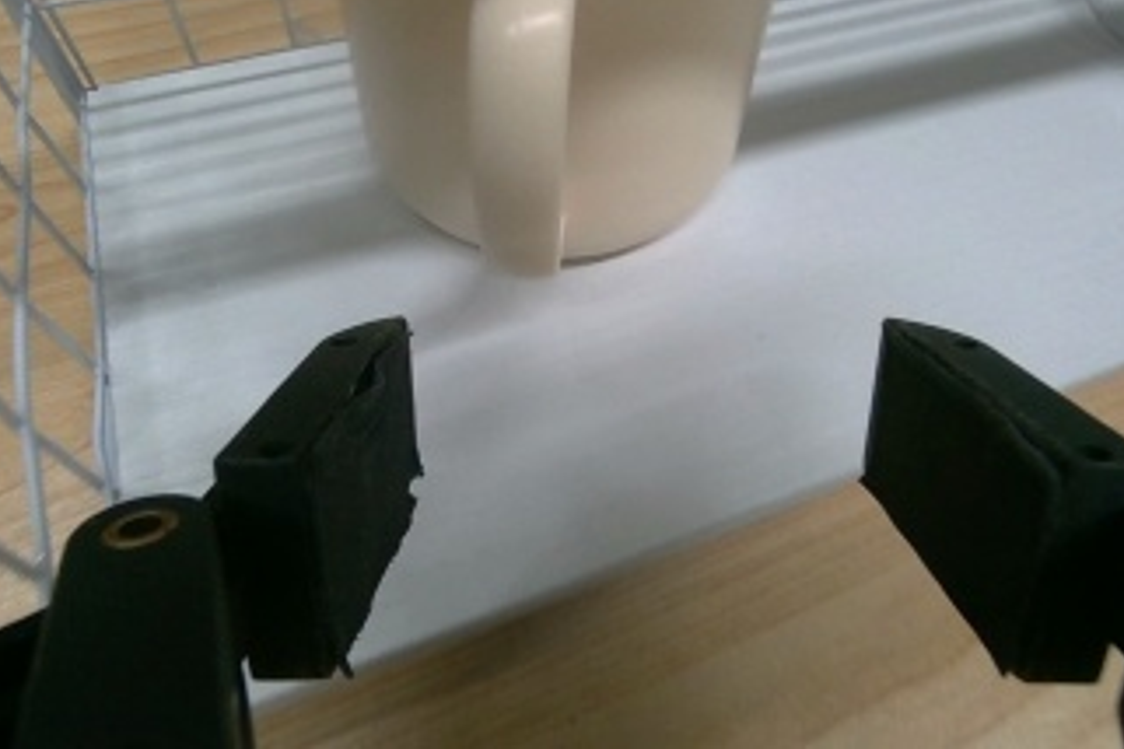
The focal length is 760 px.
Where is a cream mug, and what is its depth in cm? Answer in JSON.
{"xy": [554, 26], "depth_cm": 9.2}
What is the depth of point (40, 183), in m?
0.19
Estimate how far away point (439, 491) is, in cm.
13.8
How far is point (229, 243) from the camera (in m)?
0.16
